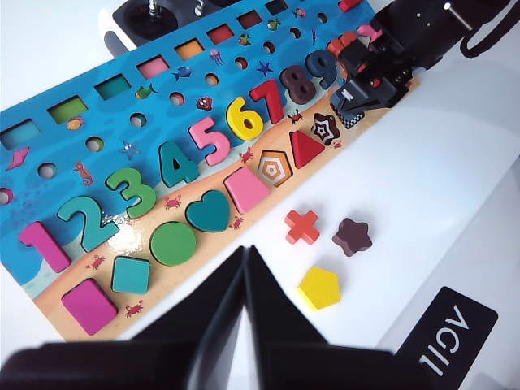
Q1. Pushing it toward the image centre, which direction does the brown star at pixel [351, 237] go: left or right?
A1. left

Q2. With y pointing up, when moving the mouse from the red cross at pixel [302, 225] to the yellow pentagon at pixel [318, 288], is the vertical offset negative or positive?
A2. negative

